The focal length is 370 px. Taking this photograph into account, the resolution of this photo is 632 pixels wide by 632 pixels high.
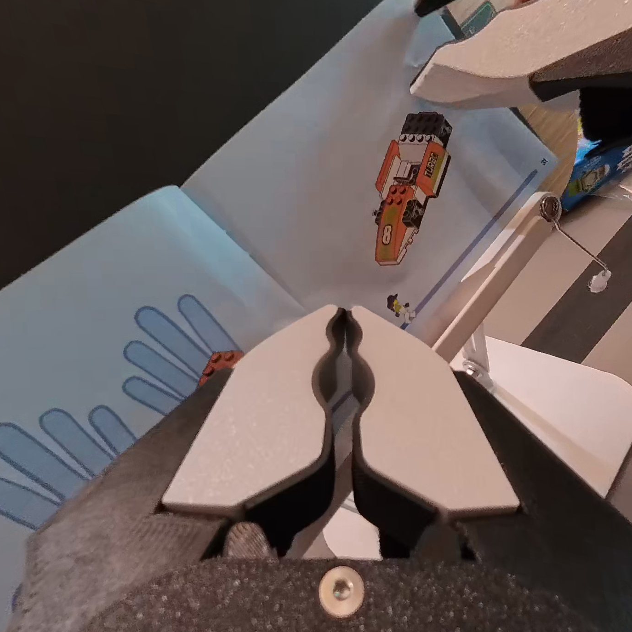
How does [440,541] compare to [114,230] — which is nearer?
[440,541]

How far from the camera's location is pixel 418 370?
0.304 ft

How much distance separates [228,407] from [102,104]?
9.9cm

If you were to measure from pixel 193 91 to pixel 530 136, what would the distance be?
0.463 ft

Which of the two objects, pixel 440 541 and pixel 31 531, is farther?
pixel 31 531

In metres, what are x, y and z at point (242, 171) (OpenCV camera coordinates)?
(-0.024, -0.048, 0.132)

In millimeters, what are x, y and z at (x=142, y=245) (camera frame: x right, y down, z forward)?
(-53, -21, 122)

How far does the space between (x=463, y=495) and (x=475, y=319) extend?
10.2cm

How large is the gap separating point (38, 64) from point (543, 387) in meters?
0.326

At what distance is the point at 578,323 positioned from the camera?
0.959 ft

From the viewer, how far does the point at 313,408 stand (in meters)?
0.082

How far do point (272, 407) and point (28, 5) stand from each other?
0.420 feet

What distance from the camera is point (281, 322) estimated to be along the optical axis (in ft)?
0.434

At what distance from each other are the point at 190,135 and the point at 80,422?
9.5 cm

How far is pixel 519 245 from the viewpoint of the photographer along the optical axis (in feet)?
0.503

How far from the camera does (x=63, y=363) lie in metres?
0.117

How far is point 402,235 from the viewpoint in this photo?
145 millimetres

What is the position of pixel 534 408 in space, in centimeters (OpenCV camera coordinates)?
(16.9, 7.2, 26.7)

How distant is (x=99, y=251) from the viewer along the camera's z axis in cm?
11.9

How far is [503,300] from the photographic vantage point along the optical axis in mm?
346
